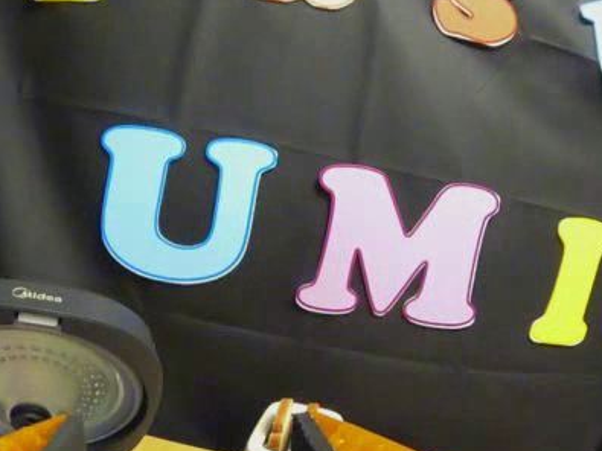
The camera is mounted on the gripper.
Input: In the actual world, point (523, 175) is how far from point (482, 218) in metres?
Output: Approximately 0.136 m.
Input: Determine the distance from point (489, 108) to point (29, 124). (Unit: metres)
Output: That's roughly 0.950 m.
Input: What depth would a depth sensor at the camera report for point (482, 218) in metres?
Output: Estimated at 0.928 m.
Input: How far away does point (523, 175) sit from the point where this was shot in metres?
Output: Somewhere near 0.929 m.
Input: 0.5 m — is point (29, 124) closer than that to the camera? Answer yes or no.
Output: no
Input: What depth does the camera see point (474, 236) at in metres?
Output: Somewhere near 0.928 m.
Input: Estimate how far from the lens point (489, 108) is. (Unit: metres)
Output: About 0.928 m.
